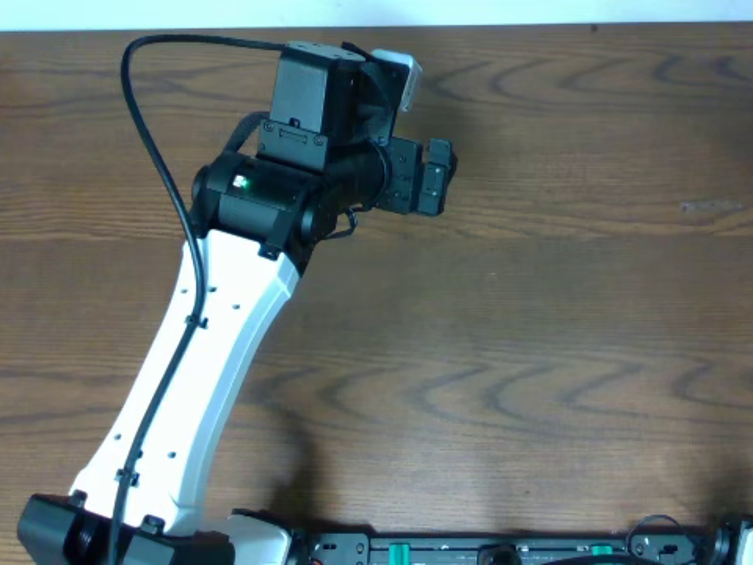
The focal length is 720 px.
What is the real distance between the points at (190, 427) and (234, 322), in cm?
6.6
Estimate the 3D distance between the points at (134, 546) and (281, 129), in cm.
27.8
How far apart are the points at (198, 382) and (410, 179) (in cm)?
26.3
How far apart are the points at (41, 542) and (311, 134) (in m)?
0.295
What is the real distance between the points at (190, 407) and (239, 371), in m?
0.045
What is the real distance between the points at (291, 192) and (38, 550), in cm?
25.0
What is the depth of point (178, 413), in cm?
41.4
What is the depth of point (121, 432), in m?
0.412
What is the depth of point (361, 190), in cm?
57.6
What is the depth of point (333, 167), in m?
0.534
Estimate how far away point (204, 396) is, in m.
0.420
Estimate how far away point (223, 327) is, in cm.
43.0
